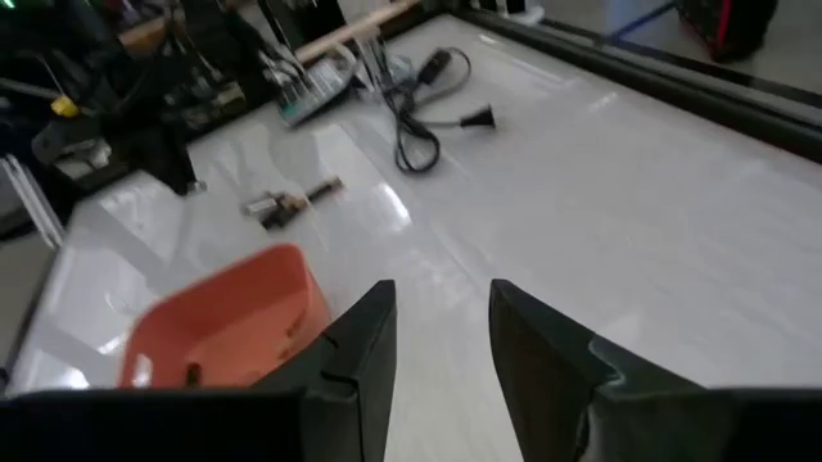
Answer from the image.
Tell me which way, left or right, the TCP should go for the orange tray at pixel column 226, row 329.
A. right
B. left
B.
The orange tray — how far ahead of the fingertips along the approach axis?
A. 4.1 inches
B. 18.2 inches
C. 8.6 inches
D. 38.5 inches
C.
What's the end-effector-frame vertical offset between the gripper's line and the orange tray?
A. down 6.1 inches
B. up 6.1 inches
A.
